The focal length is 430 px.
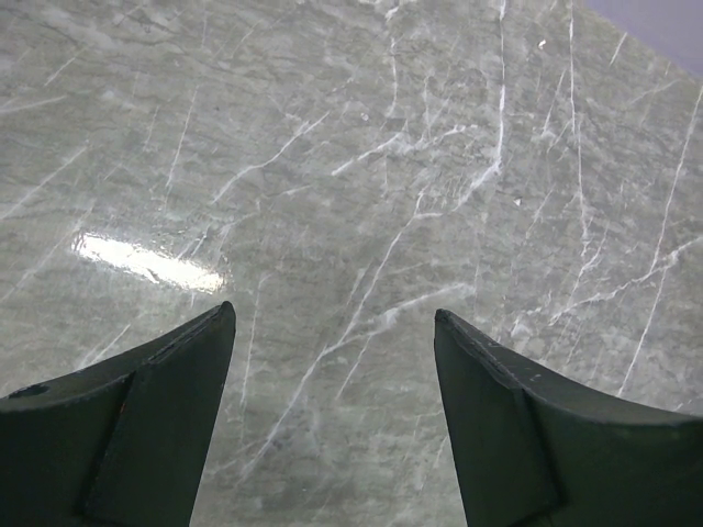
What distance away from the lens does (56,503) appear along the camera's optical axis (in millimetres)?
66

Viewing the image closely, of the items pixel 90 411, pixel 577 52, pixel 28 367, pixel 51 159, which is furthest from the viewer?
pixel 577 52

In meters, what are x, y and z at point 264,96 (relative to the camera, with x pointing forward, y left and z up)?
(0.358, 0.072, 0.142)

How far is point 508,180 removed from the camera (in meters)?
0.434

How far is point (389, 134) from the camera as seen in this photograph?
394 mm

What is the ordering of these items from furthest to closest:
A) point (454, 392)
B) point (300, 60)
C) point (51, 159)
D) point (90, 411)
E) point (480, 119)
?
point (480, 119)
point (300, 60)
point (51, 159)
point (454, 392)
point (90, 411)

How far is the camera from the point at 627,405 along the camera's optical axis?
2.84 inches

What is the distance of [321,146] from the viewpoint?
1.209ft

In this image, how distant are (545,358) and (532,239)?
0.118 meters

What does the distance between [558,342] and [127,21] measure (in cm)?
47.2

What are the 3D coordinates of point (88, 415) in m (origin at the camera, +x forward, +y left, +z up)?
(0.068, 0.042, -0.024)

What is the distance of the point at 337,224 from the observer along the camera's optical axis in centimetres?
36.2

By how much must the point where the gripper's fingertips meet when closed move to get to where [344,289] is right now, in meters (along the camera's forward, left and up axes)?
(0.206, -0.001, -0.001)

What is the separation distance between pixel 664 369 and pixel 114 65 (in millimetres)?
606

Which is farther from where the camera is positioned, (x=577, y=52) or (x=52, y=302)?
(x=577, y=52)

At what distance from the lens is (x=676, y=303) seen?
494mm

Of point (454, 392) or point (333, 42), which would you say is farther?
point (333, 42)

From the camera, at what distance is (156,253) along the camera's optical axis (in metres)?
0.310

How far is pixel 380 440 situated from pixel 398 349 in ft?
0.244

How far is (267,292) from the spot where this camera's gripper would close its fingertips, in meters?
0.193

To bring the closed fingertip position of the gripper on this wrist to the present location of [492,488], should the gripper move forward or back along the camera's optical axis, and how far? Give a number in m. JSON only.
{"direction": "back", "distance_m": 0.061}

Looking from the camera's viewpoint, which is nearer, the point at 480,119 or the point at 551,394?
the point at 551,394

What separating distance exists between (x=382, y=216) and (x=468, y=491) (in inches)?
11.36

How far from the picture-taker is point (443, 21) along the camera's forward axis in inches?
17.26

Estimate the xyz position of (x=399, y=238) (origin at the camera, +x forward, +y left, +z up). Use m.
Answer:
(0.380, -0.044, 0.024)

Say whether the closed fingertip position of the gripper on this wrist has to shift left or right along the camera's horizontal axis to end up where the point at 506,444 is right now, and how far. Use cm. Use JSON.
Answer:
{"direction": "right", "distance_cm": 3.6}

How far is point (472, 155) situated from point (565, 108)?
0.494 feet
